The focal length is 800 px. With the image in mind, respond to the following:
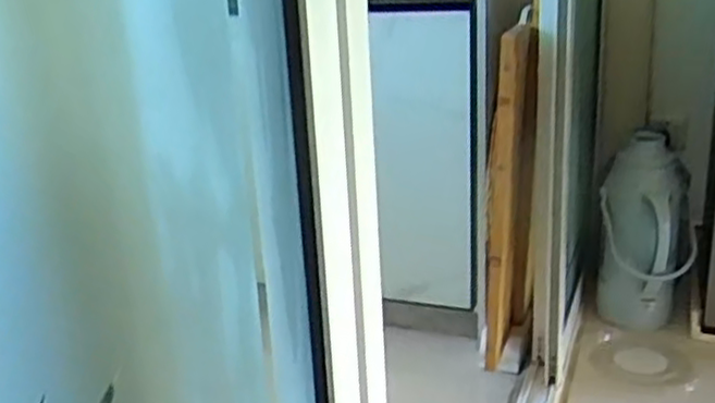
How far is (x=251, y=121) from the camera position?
34.7 centimetres

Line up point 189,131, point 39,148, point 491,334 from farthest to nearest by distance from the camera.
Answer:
point 491,334
point 189,131
point 39,148

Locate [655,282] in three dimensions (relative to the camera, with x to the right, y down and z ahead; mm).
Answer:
(611, 166, 1656)

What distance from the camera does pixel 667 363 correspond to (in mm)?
1584

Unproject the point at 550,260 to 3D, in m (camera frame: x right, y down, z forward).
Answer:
(0.369, 0.114, 1.546)

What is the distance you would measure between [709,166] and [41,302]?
1872 millimetres

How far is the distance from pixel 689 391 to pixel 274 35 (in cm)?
137.8

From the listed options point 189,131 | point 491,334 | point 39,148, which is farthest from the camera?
point 491,334

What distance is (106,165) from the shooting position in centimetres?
26.9

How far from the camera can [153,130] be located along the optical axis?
28.2 cm

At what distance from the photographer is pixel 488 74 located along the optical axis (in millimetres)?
1626

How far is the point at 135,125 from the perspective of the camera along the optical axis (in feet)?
0.90

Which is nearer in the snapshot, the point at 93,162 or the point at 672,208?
the point at 93,162

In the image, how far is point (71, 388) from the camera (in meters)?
0.28

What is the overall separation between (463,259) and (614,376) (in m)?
0.37

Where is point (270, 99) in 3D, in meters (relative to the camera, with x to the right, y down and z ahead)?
(-0.039, -0.045, 0.359)

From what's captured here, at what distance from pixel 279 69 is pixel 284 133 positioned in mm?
30

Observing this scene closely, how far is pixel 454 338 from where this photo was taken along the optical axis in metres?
1.80

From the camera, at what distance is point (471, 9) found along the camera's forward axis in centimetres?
153.6

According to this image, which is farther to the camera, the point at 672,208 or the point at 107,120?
the point at 672,208

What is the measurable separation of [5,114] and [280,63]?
0.456 feet

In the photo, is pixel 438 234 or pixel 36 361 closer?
pixel 36 361
